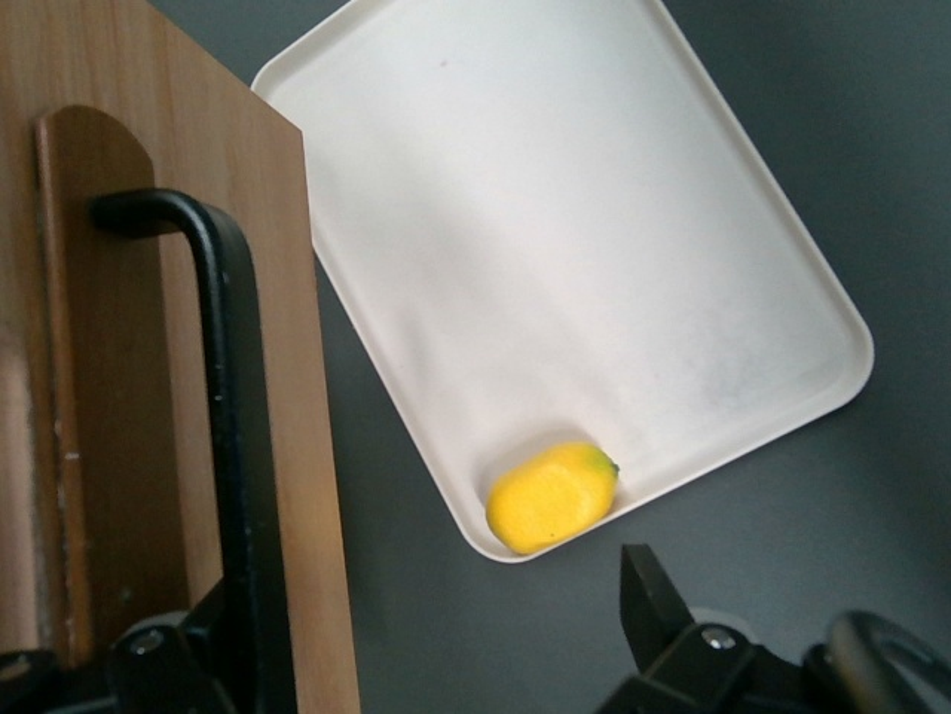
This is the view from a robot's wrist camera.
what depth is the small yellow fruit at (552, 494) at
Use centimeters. The distance between the lens and the small yellow fruit at (552, 494) is 32.2 centimeters.
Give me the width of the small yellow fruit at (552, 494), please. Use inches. The small yellow fruit at (552, 494) measures 1.9 inches across.
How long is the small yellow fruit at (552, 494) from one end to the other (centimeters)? The estimate for the length of the small yellow fruit at (552, 494) is 8.1 centimeters.
